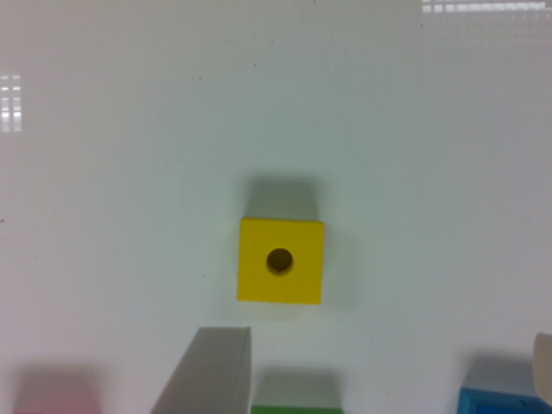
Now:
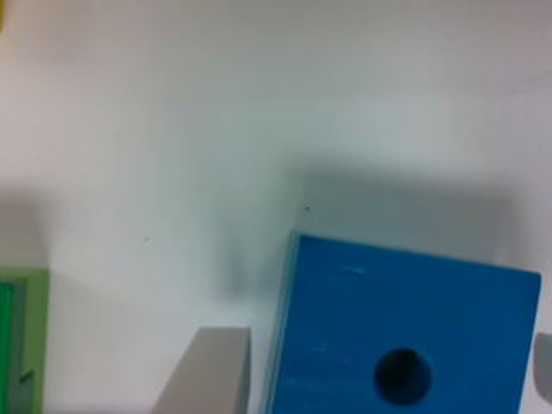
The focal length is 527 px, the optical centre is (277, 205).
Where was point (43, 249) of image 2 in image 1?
[339, 399]
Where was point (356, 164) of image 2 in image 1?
[494, 353]
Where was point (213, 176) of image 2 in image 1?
[420, 361]
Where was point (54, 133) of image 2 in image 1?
[343, 342]
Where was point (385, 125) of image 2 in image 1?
[508, 332]
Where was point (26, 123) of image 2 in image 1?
[330, 337]
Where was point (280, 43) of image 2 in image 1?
[452, 293]
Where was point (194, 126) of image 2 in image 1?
[410, 336]
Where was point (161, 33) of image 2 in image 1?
[393, 291]
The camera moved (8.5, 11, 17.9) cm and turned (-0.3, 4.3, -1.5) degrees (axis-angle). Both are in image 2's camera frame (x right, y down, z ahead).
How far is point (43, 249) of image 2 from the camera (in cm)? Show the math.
Match in image 1: (339, 399)
Lens distortion: small
Corrected for the turn = (339, 399) rotated by (0.3, -4.3, 1.5) degrees = (294, 396)
Disparity in x = 294 - 43 = 251 px
Pixels from centre = 294 - 277 = 17 px
Depth = (focal length * move right - pixels from centre * move ahead) / disparity = (527 * 8.5 - 17 * 17.9) / 251 = (4479.5 - 304.3) / 251 = 4175.2 / 251 = 16.6 cm
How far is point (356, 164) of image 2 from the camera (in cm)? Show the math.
Match in image 1: (494, 353)
Lens distortion: small
Corrected for the turn = (494, 353) rotated by (0.3, -4.3, 1.5) degrees = (445, 351)
Disparity in y = 351 - 164 = 187 px
Pixels from centre = 351 - 205 = 146 px
Depth = (focal length * move down - pixels from centre * move ahead) / disparity = (527 * 11 - 146 * 17.9) / 187 = (5797 - 2613.4) / 187 = 3183.6 / 187 = 17.0 cm
